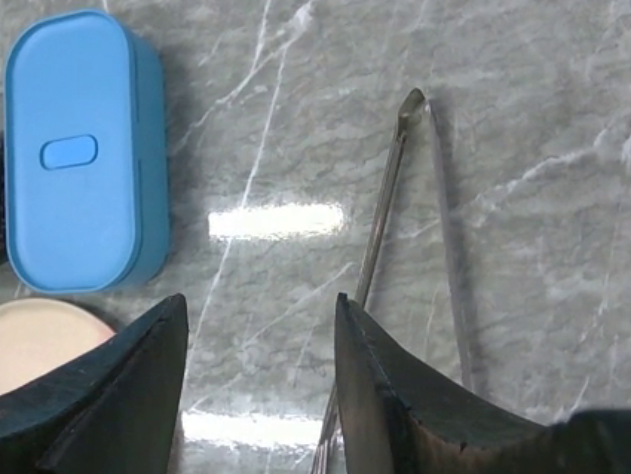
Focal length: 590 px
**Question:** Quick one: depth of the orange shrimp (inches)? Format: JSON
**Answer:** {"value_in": null}

